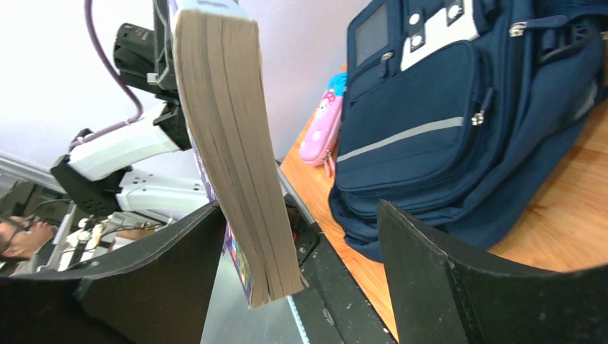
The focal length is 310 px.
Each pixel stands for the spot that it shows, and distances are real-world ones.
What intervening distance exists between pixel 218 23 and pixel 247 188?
4.8 cm

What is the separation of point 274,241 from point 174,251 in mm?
33

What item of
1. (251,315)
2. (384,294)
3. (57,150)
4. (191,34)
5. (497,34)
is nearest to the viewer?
(191,34)

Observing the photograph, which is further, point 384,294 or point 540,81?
point 384,294

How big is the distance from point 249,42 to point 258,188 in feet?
0.141

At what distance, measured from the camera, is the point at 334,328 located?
429 millimetres

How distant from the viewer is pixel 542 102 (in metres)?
0.266

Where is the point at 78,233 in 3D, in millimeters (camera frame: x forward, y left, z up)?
(749, 547, -155)

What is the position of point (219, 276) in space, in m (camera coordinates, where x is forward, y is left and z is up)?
(0.861, 0.230, -0.297)

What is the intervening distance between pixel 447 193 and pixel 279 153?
2.051 ft

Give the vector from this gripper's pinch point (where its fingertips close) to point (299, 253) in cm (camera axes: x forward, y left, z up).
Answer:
(42.5, -0.3, -13.7)

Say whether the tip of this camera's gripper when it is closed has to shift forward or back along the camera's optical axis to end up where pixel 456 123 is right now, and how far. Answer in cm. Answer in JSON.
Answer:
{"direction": "forward", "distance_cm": 14.5}

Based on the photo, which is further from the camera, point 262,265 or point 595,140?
point 595,140

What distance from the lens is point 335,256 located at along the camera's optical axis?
499 millimetres

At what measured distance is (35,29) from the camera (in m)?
0.625

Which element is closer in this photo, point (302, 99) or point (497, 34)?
point (497, 34)

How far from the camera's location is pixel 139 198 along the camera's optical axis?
20.65 inches

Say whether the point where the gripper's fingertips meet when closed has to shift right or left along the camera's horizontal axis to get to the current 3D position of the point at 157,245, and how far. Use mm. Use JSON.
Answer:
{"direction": "left", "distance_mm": 36}

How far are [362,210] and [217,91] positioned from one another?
0.362 meters

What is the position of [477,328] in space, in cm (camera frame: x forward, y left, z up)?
(6.4, -3.7, -3.3)

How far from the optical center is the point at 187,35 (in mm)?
75

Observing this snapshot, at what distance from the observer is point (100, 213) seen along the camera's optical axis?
1.738ft

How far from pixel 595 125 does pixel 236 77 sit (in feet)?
1.162

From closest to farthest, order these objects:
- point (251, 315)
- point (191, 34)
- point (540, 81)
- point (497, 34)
point (191, 34) < point (540, 81) < point (497, 34) < point (251, 315)

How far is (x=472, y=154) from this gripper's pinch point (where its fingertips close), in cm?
22.0

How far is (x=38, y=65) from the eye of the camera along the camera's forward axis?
25.65 inches

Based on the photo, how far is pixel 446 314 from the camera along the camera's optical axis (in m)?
0.076
